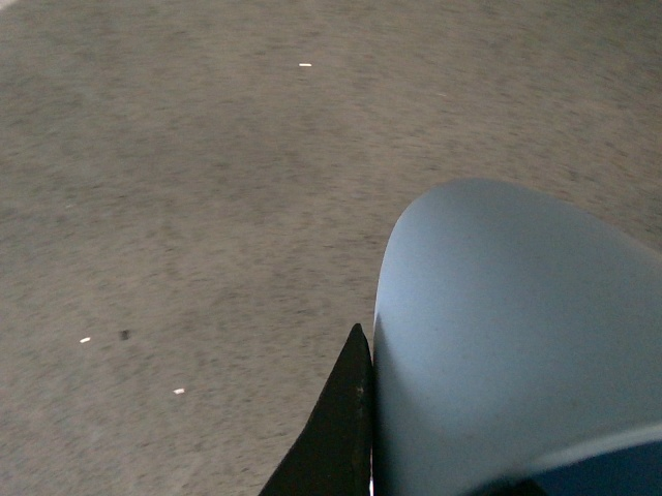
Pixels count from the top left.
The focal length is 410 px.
Query: Point x=404, y=23: less than 60 centimetres from camera? Write 1 for yes and 0 for no.
Result: 1
Query: From the camera, how far is point x=187, y=78? Tell me briefly.
Result: The depth of point x=187, y=78 is 30.5 centimetres.
Query: How far into the scene is point x=138, y=266, counting from the camera? Tell me briefly.
Result: Point x=138, y=266 has a depth from the camera of 30.6 centimetres.
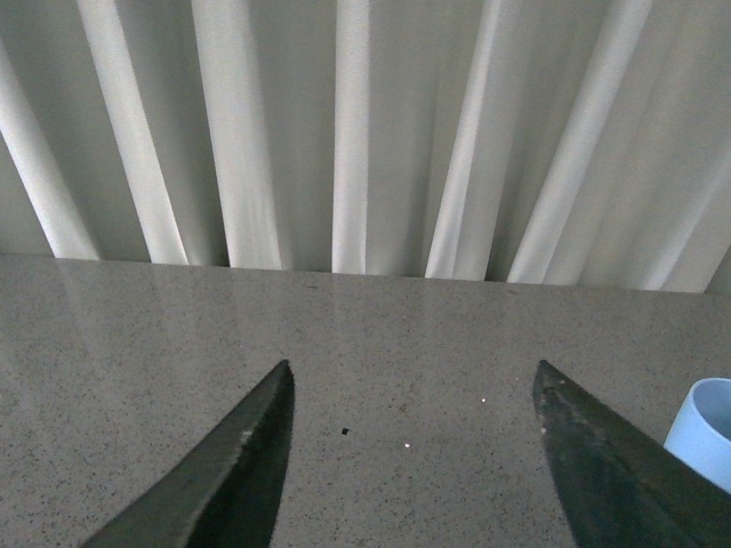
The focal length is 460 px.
Query: Point x=608, y=30: less than 80 centimetres from camera? Write 1 for yes and 0 for no.
Result: 1
Query: From the camera, how far is point x=482, y=107? Tell me briefly.
Result: The depth of point x=482, y=107 is 49.8 centimetres.
Query: How far into the scene is point x=586, y=146, counting from the camera? Tell me briefly.
Result: Point x=586, y=146 has a depth from the camera of 51.3 centimetres.
